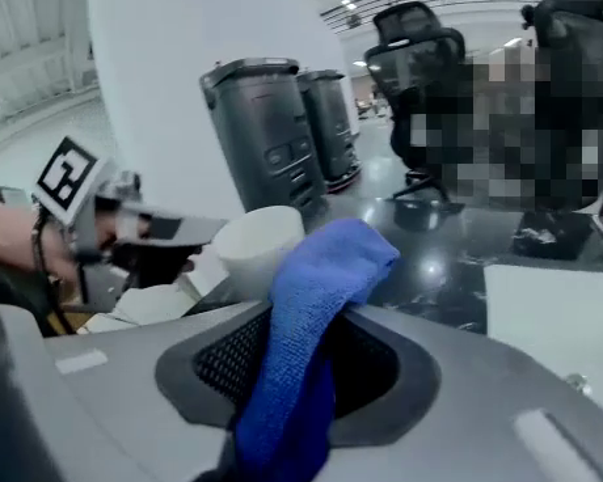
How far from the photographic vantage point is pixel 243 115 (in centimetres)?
73.7

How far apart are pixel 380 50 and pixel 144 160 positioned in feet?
3.384

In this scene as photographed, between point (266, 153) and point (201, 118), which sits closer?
point (201, 118)

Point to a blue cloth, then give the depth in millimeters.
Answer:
(319, 291), 97 millimeters

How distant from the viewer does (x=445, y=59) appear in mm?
477

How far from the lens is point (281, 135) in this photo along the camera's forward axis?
88.4 cm

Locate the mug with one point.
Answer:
[258,245]

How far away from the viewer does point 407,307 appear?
16.3 centimetres

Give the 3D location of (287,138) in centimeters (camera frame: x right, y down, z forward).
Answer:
(-7.2, -52.2, 91.7)

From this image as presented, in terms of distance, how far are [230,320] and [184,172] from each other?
54.2cm

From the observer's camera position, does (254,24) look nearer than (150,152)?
No

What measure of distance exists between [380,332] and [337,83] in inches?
72.30

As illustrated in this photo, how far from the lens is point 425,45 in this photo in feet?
1.540

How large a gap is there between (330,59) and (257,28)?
1597 mm

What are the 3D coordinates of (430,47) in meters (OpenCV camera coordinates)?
(0.525, -0.741, 0.467)

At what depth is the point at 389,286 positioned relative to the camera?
186 mm

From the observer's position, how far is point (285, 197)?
3.279ft

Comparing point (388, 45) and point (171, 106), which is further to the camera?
point (388, 45)

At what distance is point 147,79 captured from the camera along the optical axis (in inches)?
12.74
